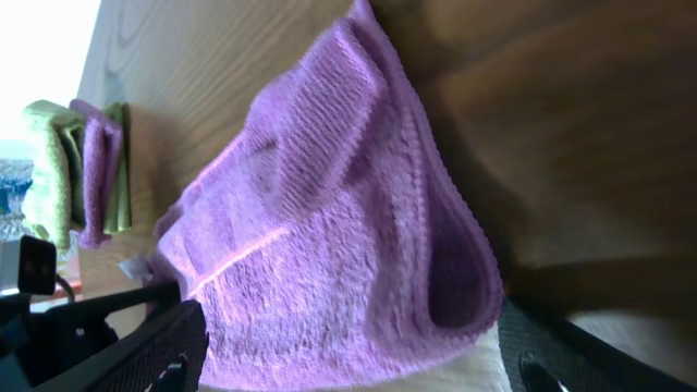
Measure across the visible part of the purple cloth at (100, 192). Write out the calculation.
Real size ≈ 14.9 cm
Edge pixels: (95, 108), (104, 240)
Apparent size = √((104 − 95)² + (240 − 108)²) = 132 px
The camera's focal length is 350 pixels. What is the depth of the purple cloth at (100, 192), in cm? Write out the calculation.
Depth = focal length × real size / apparent size = 350 × 14.9 / 132 = 39.5 cm
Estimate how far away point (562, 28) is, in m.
0.083
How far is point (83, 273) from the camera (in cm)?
74.5
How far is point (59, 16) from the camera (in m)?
0.524
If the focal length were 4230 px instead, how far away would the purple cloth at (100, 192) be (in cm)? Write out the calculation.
Depth = focal length × real size / apparent size = 4230 × 14.9 / 132 = 477.5 cm
